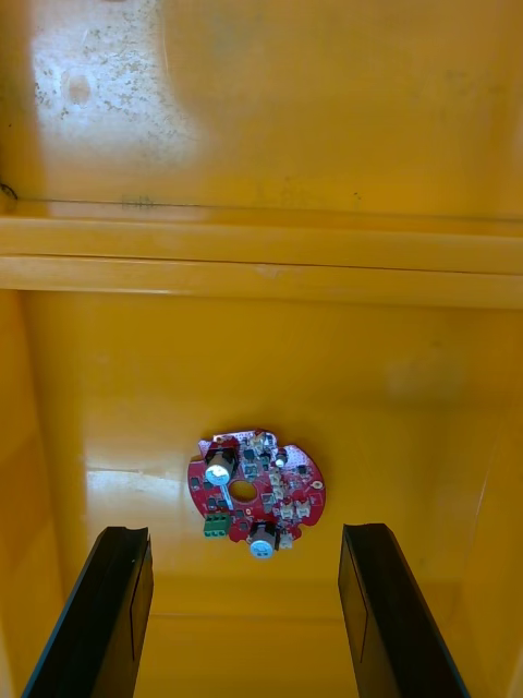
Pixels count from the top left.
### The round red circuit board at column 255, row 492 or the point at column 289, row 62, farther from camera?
the round red circuit board at column 255, row 492

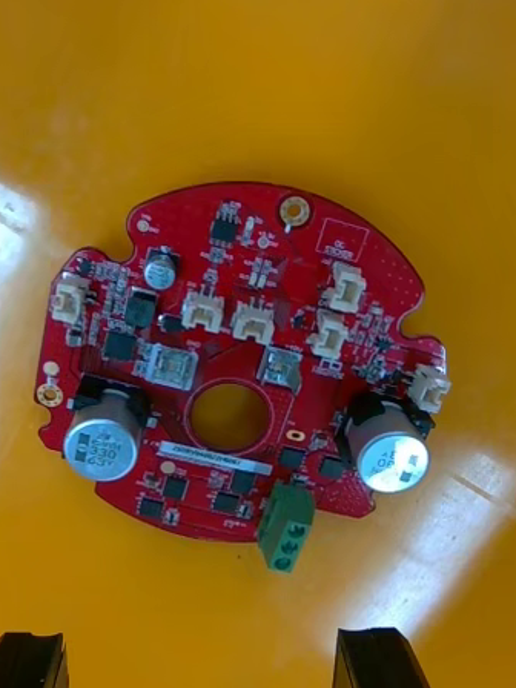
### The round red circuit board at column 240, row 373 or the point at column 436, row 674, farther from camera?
the point at column 436, row 674

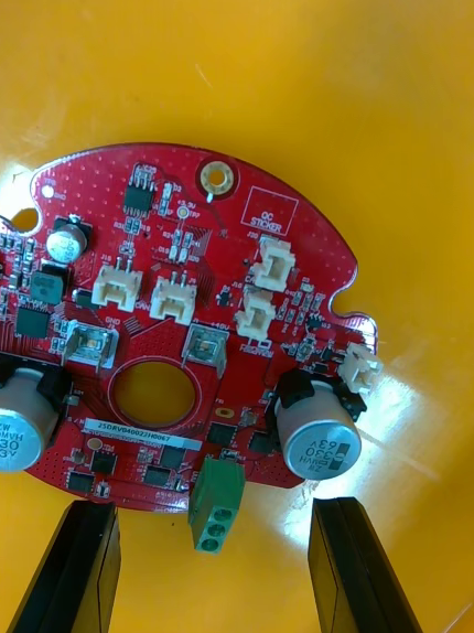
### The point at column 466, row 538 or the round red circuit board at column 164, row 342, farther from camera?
the point at column 466, row 538

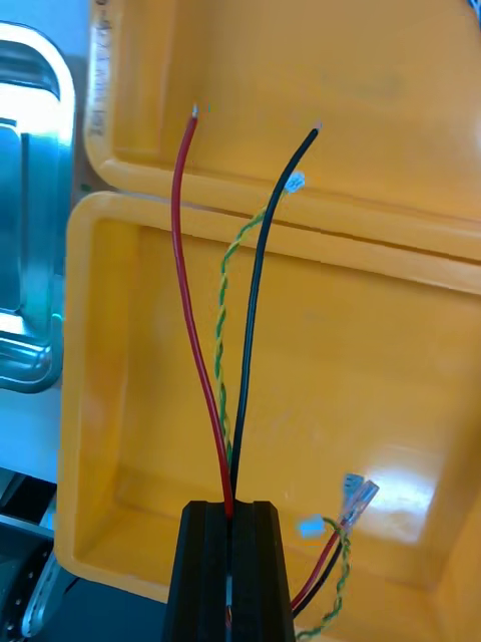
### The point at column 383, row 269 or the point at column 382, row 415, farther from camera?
the point at column 382, row 415

